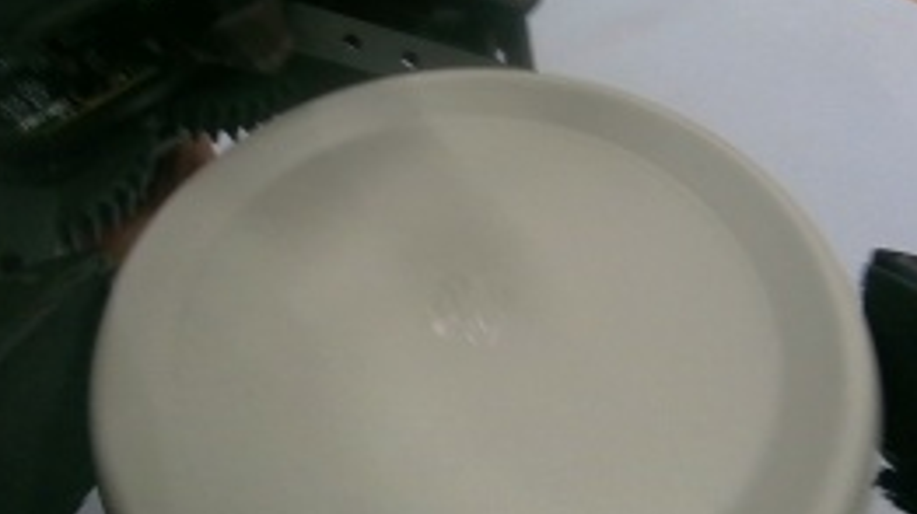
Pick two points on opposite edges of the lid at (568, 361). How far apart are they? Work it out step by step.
Actual span ≈ 7.8 cm
Endpoints: (96, 361), (873, 361)
Span in pixels = 873 - 96 = 777 px
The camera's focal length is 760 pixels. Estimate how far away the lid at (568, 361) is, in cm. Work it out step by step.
Distance from the camera = focal length × actual span / span in pixels = 760 × 7.8 / 777 = 7.6 cm
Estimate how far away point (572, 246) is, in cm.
8.6
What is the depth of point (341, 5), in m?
0.136
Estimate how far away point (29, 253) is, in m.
0.103
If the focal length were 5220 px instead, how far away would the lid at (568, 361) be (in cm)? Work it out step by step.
Distance from the camera = focal length × actual span / span in pixels = 5220 × 7.8 / 777 = 52.4 cm
